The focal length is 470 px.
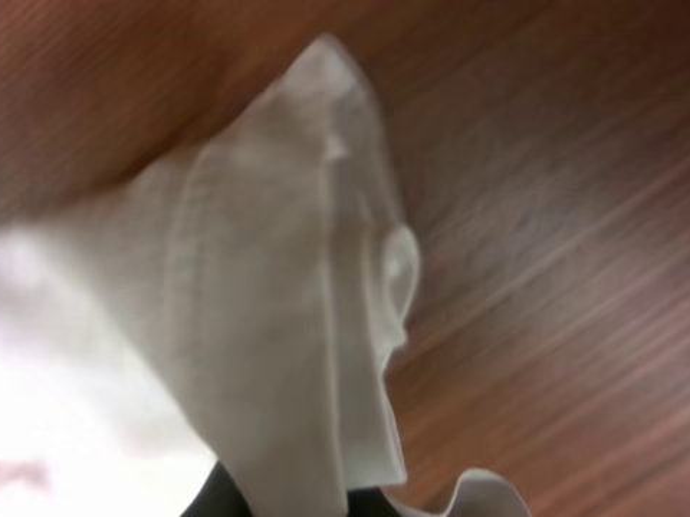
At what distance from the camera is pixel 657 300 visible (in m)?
0.209

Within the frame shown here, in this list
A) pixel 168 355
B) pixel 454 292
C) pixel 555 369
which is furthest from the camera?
pixel 555 369

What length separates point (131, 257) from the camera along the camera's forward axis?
15.9 centimetres

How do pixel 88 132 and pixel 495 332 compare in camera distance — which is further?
pixel 495 332

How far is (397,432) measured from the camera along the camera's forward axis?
206 millimetres

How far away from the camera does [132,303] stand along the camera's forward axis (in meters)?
0.163

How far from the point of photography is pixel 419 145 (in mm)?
170

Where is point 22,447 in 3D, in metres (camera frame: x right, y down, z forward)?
(-0.132, 0.077, 0.177)

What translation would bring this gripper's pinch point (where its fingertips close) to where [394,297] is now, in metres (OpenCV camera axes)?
(0.029, -0.019, 0.089)

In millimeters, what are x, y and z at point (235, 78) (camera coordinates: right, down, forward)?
(-37, -60, 152)

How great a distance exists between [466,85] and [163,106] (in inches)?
4.12

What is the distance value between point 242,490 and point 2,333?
15.2 cm

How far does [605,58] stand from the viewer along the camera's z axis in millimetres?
174

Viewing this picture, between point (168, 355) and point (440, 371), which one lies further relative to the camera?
point (440, 371)

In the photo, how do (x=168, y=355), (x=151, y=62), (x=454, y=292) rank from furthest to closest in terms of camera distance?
(x=454, y=292), (x=168, y=355), (x=151, y=62)

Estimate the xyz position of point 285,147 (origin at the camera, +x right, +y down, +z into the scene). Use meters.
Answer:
(-0.021, -0.038, 0.160)

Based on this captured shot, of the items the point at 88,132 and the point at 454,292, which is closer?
the point at 88,132

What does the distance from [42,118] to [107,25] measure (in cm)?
3.7

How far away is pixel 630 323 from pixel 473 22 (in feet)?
0.464

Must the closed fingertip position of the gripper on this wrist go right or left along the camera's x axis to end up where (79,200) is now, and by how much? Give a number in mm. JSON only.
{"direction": "left", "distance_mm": 82}

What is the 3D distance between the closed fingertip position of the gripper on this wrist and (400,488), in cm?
14.4

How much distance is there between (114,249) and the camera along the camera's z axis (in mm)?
158

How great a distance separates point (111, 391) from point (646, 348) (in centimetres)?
22.5

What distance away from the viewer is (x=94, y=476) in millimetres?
186

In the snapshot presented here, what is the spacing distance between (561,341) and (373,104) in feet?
0.420

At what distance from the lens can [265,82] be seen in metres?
0.154

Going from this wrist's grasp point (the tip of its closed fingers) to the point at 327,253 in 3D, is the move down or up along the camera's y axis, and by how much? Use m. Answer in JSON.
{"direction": "up", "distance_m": 0.036}
